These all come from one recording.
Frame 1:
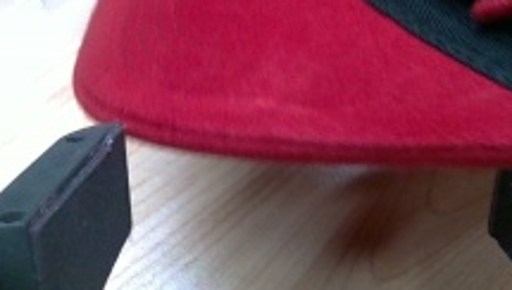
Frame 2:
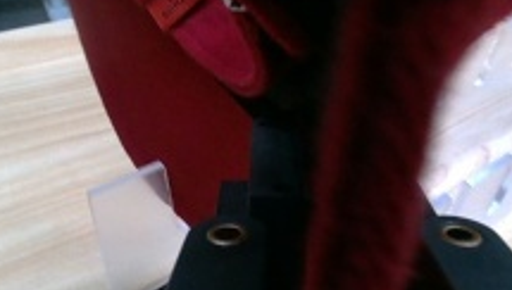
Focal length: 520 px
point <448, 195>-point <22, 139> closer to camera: point <448, 195>
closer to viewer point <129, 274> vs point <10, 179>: point <129, 274>
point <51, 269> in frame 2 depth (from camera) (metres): 0.220
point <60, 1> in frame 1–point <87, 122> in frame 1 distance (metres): 0.061
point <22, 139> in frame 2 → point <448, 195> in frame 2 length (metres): 0.216
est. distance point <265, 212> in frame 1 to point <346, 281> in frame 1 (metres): 0.036
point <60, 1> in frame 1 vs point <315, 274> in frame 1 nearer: point <315, 274> in frame 1
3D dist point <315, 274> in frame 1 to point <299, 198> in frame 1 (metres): 0.028
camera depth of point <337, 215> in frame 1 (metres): 0.172
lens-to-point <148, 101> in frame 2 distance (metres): 0.165
